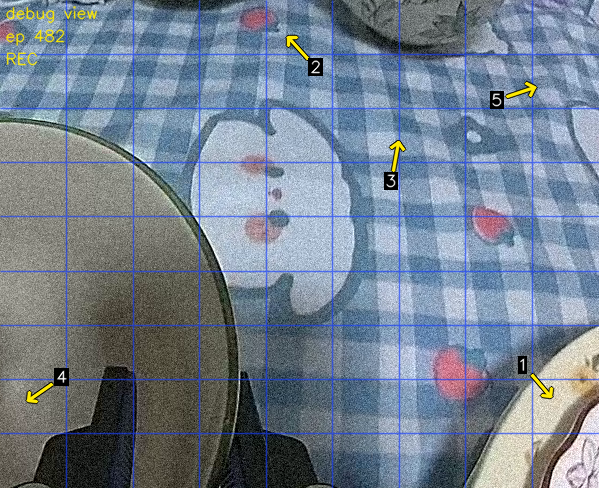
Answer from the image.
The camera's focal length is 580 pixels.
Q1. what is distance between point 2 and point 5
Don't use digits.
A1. sixteen centimetres

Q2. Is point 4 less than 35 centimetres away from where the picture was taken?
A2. yes

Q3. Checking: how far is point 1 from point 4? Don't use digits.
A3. sixteen centimetres

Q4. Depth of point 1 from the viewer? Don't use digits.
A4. seventeen centimetres

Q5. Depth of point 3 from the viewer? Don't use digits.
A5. twenty-nine centimetres

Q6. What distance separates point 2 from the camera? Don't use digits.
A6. thirty-three centimetres

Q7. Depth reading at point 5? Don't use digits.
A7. thirty-four centimetres

